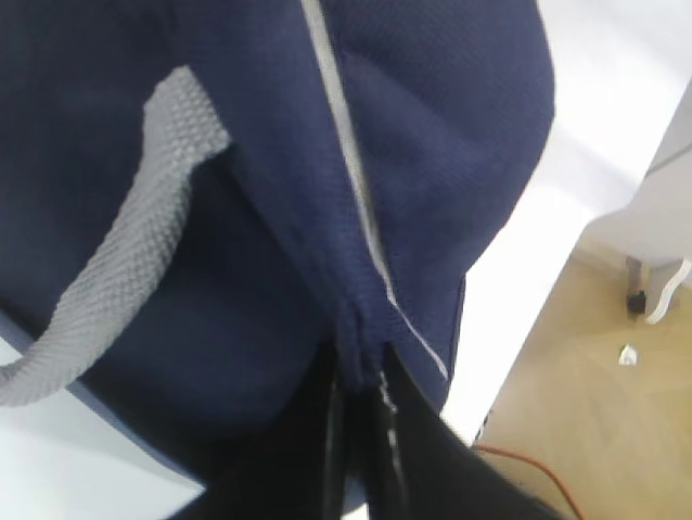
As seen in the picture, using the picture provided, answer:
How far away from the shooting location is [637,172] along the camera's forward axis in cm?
46.6

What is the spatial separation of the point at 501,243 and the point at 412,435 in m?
0.33

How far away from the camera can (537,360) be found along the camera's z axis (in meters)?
1.39

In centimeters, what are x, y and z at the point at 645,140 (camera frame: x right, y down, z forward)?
(27.1, -10.8, 48.4)

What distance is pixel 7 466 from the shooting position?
0.822 feet

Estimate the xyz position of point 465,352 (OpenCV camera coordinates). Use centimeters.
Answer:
(7.8, 6.0, 35.2)

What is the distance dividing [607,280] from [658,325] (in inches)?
7.34

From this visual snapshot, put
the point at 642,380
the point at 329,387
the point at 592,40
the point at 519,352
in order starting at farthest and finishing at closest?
the point at 642,380 → the point at 592,40 → the point at 519,352 → the point at 329,387

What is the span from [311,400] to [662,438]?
162.2cm

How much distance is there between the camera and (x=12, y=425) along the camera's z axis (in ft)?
0.84

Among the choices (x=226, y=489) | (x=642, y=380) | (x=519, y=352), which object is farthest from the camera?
(x=642, y=380)

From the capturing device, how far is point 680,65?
0.54m

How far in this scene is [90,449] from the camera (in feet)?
0.86

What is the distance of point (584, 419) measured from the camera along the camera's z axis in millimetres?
1365

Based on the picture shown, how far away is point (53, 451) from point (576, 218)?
15.04 inches

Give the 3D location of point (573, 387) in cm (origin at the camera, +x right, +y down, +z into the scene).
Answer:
(58.2, 32.4, 138.9)

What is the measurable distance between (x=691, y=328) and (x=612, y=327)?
11.22 inches

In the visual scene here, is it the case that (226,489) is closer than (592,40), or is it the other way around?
(226,489)

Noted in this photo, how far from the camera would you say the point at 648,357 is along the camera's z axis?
4.921ft

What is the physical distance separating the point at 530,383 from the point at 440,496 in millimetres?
1398

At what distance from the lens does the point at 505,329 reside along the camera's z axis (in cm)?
36.7

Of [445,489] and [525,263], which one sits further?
[525,263]
